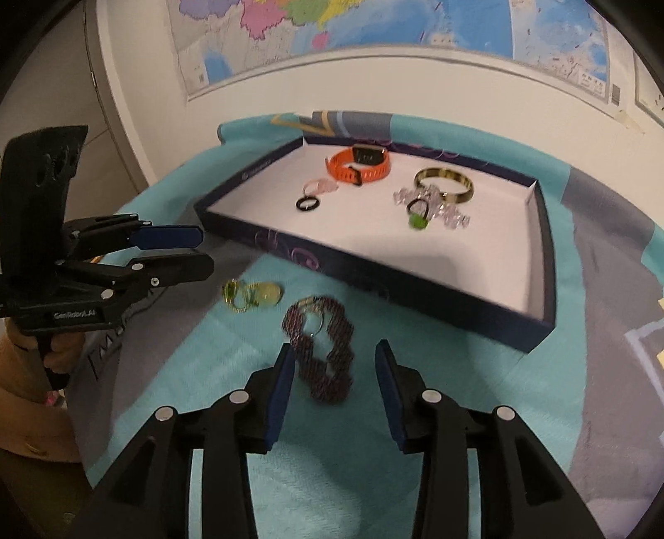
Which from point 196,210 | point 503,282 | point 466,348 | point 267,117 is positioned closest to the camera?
point 466,348

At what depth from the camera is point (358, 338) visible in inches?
5.51

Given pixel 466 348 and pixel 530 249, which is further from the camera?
pixel 530 249

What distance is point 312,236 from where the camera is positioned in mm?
200

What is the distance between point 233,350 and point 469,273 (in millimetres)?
162

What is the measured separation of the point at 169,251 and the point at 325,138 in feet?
0.764

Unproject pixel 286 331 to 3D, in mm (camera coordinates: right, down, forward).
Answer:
(-29, 27, 150)

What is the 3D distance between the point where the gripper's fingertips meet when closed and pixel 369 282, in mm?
48

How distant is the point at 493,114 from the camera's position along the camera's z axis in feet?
0.712

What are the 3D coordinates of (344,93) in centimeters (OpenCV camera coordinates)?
(1.6, -30.3, 31.3)

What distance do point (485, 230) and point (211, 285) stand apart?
0.226 meters

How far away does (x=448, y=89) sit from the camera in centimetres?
22.9

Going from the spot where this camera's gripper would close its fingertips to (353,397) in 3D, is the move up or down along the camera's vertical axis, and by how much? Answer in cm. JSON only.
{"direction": "down", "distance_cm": 1.9}

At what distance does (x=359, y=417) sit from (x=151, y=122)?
48.84 inches

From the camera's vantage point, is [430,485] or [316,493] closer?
[430,485]

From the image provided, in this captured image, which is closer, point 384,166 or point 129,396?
point 129,396

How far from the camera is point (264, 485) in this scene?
92 mm

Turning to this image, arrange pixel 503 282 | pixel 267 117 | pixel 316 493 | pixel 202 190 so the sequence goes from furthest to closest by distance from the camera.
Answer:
pixel 267 117, pixel 202 190, pixel 503 282, pixel 316 493

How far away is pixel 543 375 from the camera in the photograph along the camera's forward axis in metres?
0.103

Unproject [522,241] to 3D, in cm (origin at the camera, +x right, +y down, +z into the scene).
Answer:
(15.8, -3.8, 16.8)

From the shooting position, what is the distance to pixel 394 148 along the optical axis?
0.827 ft

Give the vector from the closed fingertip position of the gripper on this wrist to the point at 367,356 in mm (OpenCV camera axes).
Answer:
(17, 1, 3)

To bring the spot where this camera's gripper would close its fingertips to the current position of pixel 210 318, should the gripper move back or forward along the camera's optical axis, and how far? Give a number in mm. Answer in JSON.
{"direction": "forward", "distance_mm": 34}

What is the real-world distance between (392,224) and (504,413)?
0.164 m

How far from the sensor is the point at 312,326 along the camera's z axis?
0.149 m

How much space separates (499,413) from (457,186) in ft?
0.760

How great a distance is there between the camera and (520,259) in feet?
0.514
